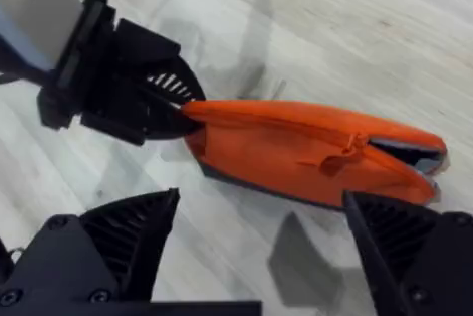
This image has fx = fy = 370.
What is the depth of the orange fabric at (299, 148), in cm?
30.0
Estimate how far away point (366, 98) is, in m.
0.355
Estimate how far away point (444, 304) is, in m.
0.103
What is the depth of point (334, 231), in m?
0.342
